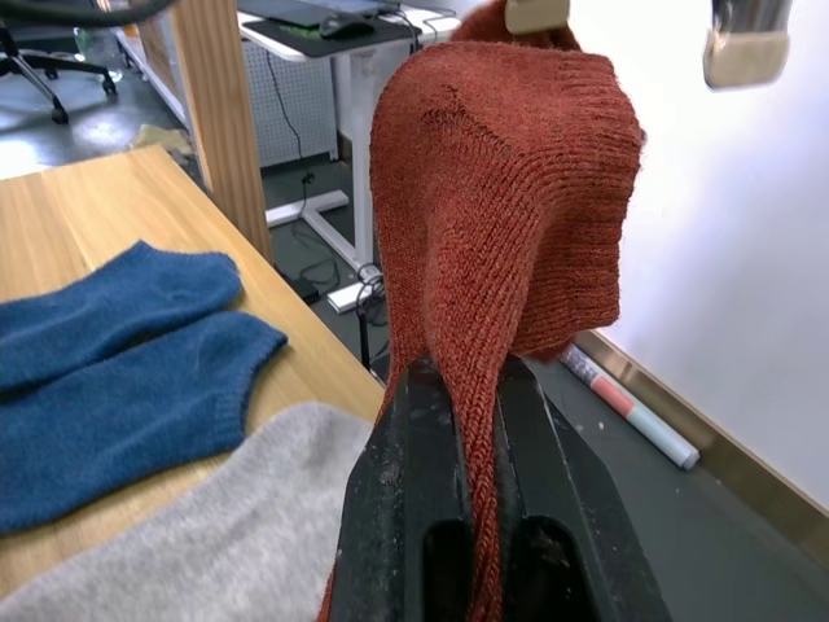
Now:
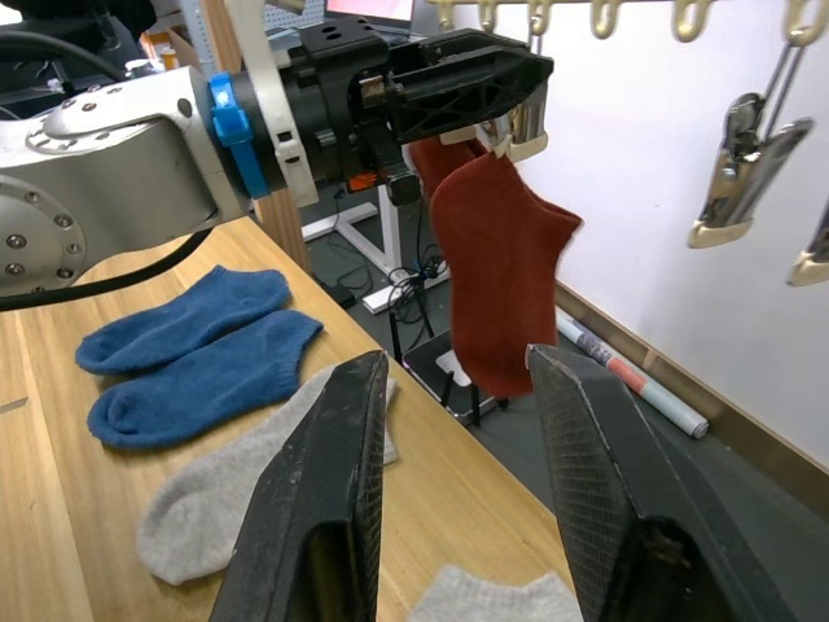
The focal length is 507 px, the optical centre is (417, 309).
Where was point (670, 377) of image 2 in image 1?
[660, 401]
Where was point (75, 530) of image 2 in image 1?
out of view
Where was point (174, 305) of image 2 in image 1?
[67, 294]
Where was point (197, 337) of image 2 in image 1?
[93, 346]
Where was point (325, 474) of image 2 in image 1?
on the gripper
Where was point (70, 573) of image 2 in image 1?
out of view
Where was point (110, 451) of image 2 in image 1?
out of view
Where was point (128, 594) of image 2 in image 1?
out of view
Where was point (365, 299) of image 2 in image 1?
[331, 296]
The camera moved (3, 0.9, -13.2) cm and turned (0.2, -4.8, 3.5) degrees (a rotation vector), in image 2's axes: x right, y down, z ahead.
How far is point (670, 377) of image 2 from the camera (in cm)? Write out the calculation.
Same point in image 1: (660, 401)
Lens distortion: small
Without the rotation = (660, 401) rotated by (-0.2, 4.8, -3.5) degrees = (720, 390)
Shift in x = 720 − 670 = 50 px
Pixels from centre = 720 − 417 = 303 px
Depth = (focal length × move right − pixels from centre × move ahead) ÷ shift = (507 × 3 − 303 × (-13.2)) ÷ 50 = (1521 − (-3999.6)) ÷ 50 = 5520.6 ÷ 50 = 110.4 cm
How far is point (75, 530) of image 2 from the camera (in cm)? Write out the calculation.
Same point in image 1: out of view, so can't triangulate
Estimated depth ≈ 31.4 cm
